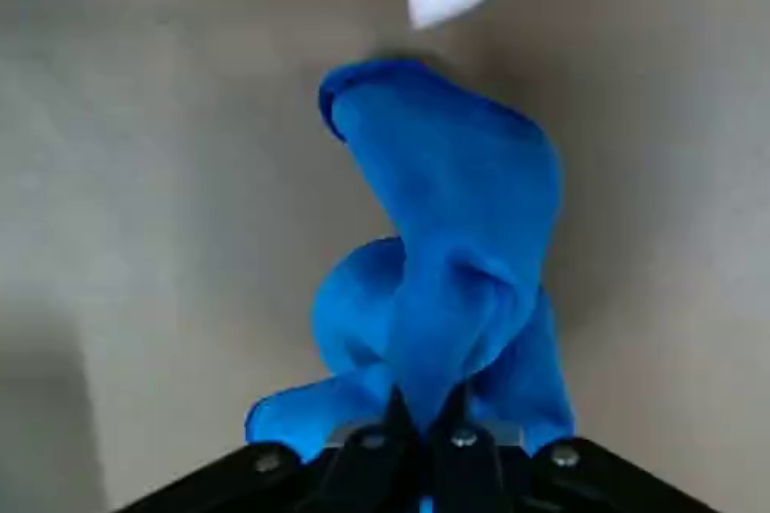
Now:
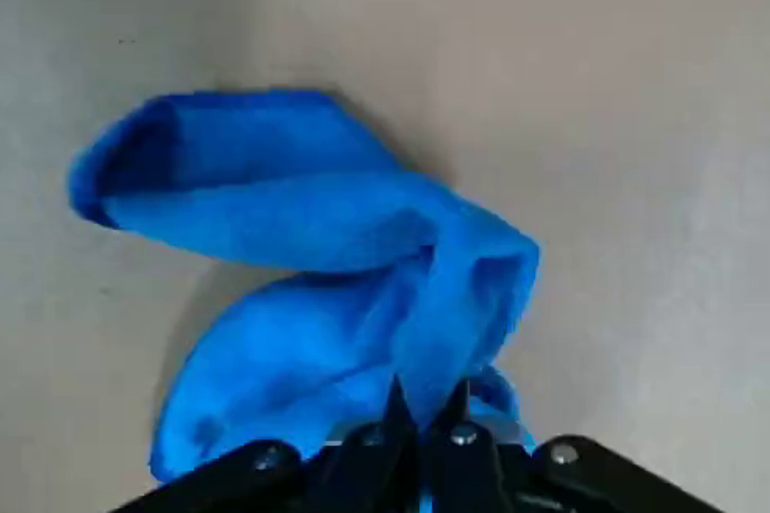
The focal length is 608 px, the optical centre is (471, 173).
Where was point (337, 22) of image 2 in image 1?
out of view
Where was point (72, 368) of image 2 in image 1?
[621, 319]
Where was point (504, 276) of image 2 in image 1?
moved
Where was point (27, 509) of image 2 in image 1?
[601, 422]
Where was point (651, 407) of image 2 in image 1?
out of view
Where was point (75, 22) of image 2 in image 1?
[598, 75]
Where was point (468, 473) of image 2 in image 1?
on the gripper
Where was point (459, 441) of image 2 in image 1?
on the gripper
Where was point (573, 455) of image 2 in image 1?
on the gripper
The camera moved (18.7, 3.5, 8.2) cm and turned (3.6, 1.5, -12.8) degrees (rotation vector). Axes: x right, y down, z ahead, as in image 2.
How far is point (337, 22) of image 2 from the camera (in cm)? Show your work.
In image 1: out of view, so can't triangulate
Estimated depth ≈ 20.0 cm
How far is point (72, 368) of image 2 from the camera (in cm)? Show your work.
In image 1: (621, 319)
Lens distortion: small
Corrected for the turn = (621, 319) rotated by (-3.6, -1.5, 12.8) degrees = (566, 387)
Parallax in x = 566 - 72 = 494 px
Pixels from centre = 566 - 471 = 95 px
Depth = (focal length × move right - pixels from centre × move ahead) / parallax = (608 × 18.7 - 95 × 8.2) / 494 = (11369.6 - 779) / 494 = 10590.6 / 494 = 21.4 cm
